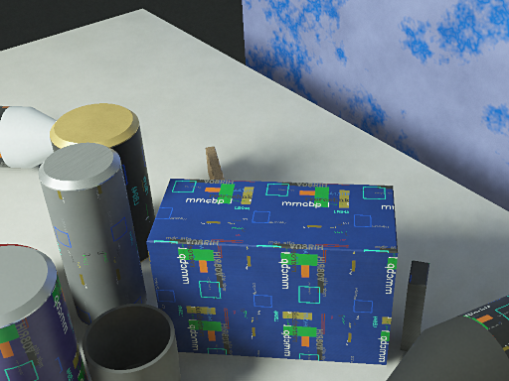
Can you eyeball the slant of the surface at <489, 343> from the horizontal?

12°

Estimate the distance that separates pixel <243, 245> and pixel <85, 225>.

105 mm

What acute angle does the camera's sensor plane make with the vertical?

36°

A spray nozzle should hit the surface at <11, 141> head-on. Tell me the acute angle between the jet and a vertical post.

65°

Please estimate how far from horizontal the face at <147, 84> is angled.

0°

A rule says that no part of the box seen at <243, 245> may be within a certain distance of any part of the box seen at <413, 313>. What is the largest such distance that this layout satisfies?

10 mm

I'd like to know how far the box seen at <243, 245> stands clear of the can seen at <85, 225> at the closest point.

24 mm

